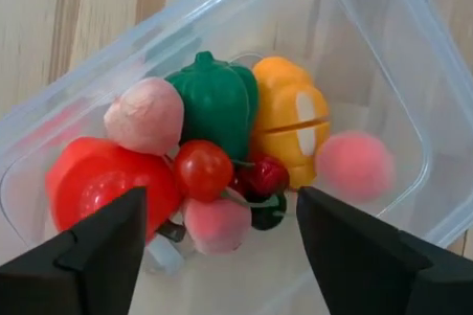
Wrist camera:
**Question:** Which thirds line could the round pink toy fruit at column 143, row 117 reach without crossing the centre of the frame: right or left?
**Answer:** left

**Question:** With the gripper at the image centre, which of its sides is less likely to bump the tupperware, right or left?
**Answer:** left

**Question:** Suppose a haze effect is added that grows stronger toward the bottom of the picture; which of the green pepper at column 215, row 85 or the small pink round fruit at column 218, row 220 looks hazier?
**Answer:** the small pink round fruit

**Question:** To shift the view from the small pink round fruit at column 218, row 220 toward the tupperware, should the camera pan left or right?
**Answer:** right

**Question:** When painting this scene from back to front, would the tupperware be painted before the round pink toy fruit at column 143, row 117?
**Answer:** yes

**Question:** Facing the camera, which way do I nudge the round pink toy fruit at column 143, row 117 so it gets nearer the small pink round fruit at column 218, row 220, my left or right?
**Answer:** left

